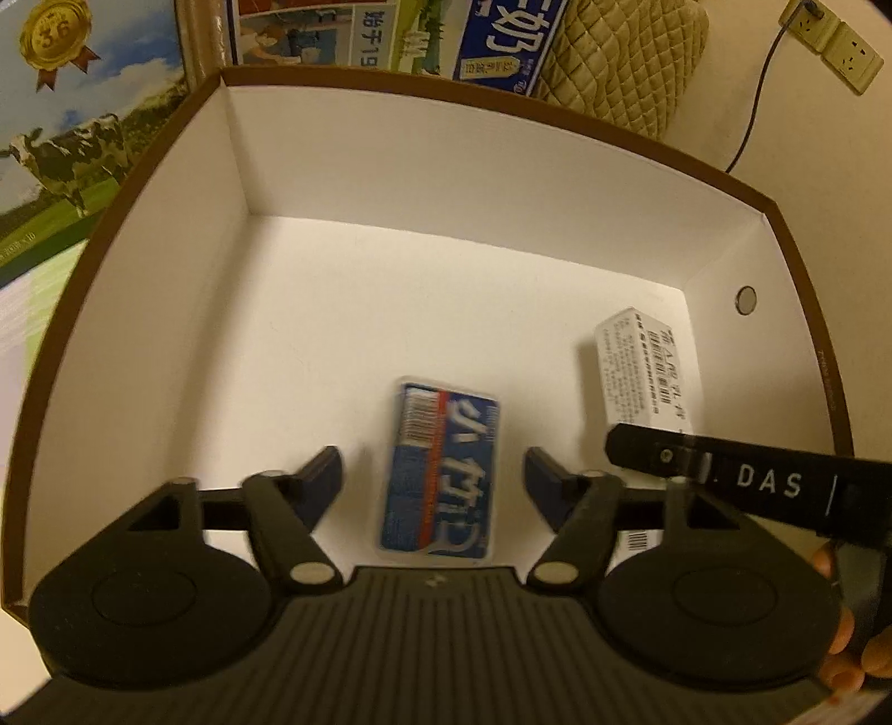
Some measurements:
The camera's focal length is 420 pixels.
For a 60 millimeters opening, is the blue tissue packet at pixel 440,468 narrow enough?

Yep.

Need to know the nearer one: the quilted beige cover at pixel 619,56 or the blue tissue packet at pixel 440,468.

The blue tissue packet.

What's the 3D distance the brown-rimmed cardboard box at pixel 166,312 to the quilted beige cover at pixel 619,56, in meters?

0.569 meters.

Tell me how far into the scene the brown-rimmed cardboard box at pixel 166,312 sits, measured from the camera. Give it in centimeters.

16.6 centimeters.

